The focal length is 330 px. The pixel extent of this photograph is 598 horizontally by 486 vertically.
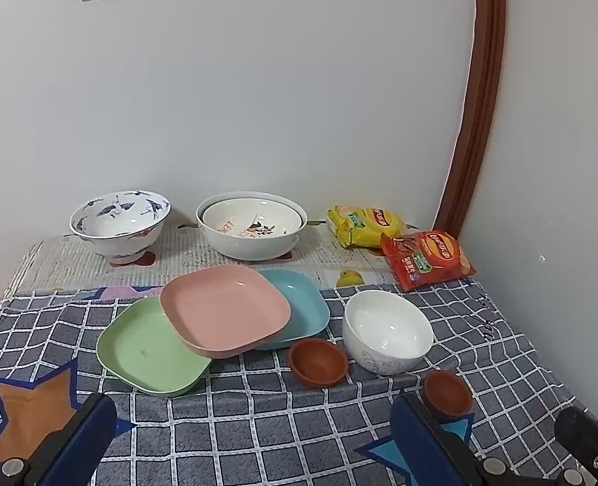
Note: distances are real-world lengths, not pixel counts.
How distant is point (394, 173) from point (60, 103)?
0.73 meters

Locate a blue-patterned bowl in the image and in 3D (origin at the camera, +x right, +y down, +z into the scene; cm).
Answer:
[120, 222], at (-33.8, -5.0, 57.0)

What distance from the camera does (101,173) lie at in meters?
0.55

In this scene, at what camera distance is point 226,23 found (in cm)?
49.9

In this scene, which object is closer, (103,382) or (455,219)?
(103,382)

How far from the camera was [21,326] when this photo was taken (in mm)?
336

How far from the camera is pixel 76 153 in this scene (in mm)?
516

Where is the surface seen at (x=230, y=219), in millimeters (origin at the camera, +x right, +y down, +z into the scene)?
(-133, -48, 640)

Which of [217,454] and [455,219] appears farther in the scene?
[455,219]

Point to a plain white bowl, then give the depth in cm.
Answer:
(386,330), 43.6 cm

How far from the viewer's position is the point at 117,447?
0.24m

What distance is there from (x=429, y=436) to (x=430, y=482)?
14mm

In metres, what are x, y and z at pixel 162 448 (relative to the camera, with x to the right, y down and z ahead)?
(-0.131, 0.198, 0.257)

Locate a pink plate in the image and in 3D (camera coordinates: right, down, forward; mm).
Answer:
(225, 311), at (-92, 85, 402)

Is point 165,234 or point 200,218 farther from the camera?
point 165,234

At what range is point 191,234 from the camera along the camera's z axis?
0.62 meters

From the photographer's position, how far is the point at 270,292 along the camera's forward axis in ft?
1.36

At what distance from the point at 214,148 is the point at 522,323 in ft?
2.48

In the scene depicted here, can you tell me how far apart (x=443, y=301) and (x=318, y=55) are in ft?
1.70

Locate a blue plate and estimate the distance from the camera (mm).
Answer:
(303,306), 473 mm

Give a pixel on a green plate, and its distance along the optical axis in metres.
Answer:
[153,354], 0.358 metres

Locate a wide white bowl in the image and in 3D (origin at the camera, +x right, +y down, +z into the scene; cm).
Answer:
[252,225], at (-9.2, -3.5, 65.3)

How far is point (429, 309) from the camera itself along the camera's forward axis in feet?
1.73
